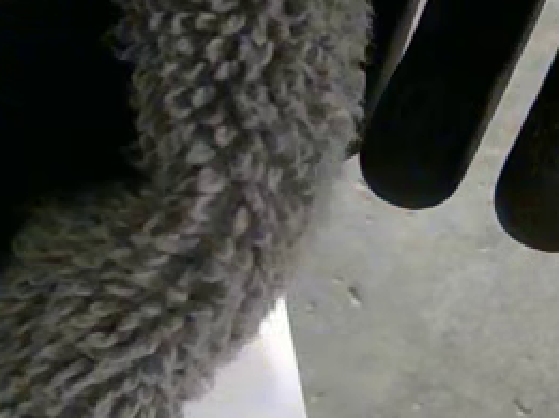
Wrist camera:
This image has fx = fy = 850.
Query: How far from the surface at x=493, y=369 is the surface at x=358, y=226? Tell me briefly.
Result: Between the surface at x=358, y=226 and the surface at x=493, y=369, the distance is 161 mm.
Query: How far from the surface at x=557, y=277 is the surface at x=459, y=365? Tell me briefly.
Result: Between the surface at x=459, y=365 and the surface at x=557, y=277, the distance is 95 mm.
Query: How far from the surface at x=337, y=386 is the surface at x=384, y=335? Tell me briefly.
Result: Between the surface at x=384, y=335 and the surface at x=337, y=386, the distance is 53 mm.
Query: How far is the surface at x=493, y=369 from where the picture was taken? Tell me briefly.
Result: The z-distance from the camera to the surface at x=493, y=369 is 619 mm.
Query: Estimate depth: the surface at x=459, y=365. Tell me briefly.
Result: The distance between the lens and the surface at x=459, y=365 is 615 mm.
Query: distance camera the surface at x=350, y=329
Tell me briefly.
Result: The surface at x=350, y=329 has a depth from the camera of 593 mm.
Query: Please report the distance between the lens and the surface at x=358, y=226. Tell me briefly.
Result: Relative to the camera, the surface at x=358, y=226 sits at a depth of 562 mm.
